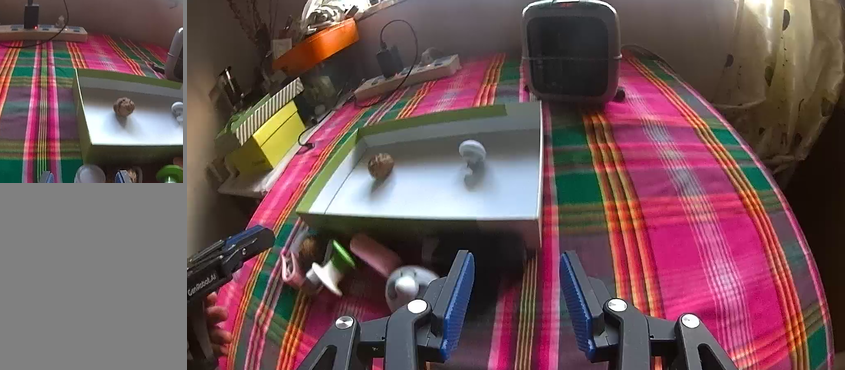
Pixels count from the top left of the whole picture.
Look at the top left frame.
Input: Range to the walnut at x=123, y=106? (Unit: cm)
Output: roughly 23.5 centimetres
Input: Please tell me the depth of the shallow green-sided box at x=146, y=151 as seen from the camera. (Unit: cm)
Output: roughly 17.1 centimetres
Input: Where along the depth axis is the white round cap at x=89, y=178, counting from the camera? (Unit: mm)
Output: roughly 146 millimetres
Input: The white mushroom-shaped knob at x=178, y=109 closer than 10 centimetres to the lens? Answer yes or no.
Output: no
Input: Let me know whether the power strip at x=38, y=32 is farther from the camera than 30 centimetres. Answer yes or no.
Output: yes
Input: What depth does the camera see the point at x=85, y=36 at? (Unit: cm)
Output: roughly 48.5 centimetres
